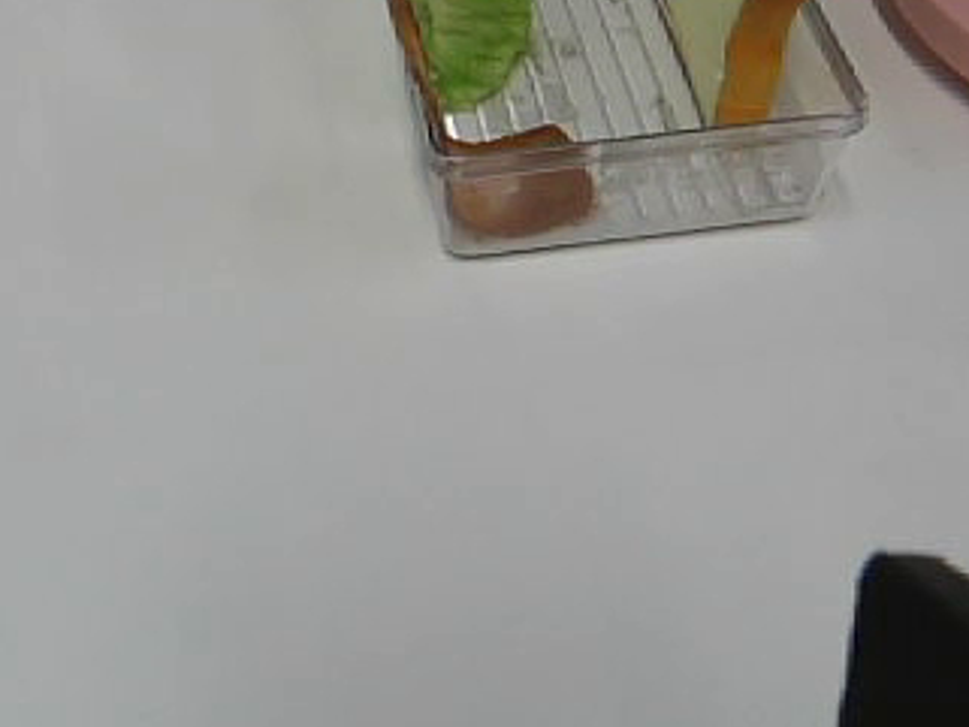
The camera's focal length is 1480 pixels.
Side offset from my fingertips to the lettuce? 4.6cm to the right.
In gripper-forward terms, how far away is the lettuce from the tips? 41.0cm.
